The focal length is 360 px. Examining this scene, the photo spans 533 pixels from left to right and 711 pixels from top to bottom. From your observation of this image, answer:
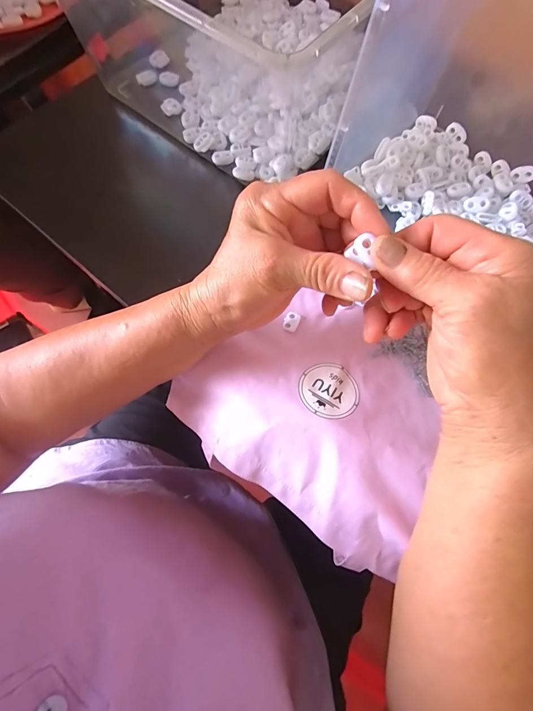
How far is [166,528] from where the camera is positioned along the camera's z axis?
302mm

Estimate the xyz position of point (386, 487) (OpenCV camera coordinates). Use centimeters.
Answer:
(8.6, 9.4, 25.6)

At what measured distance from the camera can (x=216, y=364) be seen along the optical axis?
0.953 ft

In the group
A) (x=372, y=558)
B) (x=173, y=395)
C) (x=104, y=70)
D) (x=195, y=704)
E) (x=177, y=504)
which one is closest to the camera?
(x=195, y=704)

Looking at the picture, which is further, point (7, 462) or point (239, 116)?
point (239, 116)

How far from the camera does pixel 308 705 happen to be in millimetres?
305

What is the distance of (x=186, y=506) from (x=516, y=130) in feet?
1.593

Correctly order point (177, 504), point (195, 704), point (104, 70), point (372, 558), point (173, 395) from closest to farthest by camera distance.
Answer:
point (195, 704) < point (372, 558) < point (173, 395) < point (177, 504) < point (104, 70)

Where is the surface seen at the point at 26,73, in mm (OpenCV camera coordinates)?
(-273, -320, 407)

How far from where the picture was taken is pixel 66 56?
427 mm

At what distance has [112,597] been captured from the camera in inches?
7.90

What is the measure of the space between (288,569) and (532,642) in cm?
26.1

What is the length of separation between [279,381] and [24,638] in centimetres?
20.2

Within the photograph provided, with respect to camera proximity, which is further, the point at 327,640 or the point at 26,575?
the point at 327,640

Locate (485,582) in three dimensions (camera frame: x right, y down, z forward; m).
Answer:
(0.115, 0.119, 0.188)

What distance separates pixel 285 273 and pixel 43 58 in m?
0.447

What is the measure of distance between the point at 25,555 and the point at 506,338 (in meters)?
0.271

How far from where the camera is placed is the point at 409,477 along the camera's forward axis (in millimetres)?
258

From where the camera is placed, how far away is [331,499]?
266 mm

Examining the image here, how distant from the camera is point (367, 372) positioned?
0.960 feet

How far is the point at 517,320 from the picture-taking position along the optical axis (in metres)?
0.169

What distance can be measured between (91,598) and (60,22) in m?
0.579
